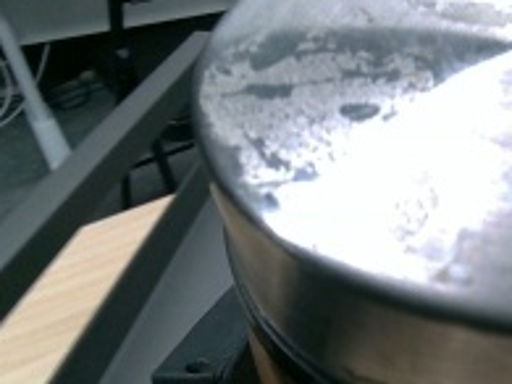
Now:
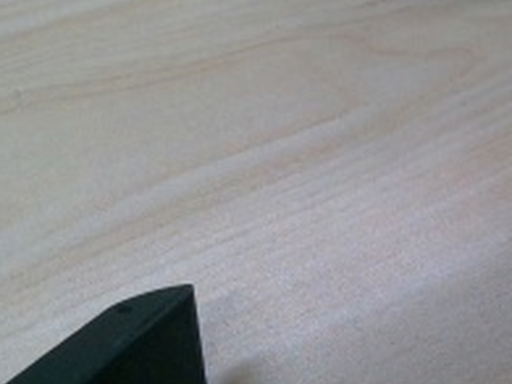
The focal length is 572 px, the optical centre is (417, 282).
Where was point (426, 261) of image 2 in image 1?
out of view
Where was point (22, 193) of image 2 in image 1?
out of view
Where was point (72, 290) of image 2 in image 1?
out of view
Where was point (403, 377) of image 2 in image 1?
out of view
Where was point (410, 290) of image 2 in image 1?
out of view
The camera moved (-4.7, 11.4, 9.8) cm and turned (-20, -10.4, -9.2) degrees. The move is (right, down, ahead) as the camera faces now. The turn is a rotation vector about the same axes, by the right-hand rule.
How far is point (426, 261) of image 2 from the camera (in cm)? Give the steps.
Same point in image 1: out of view, so can't triangulate
Depth by eye ≈ 14.7 cm
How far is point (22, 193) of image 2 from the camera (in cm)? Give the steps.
Same point in image 1: out of view, so can't triangulate
Depth by eye ≈ 15.5 cm
